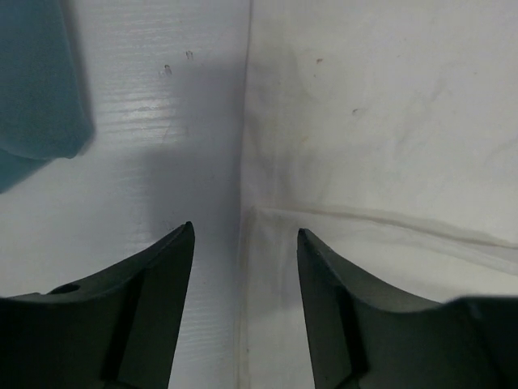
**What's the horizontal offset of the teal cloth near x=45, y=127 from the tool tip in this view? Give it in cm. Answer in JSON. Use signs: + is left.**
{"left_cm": 8.4}

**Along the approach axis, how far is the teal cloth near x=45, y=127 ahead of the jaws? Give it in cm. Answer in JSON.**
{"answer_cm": 2.4}

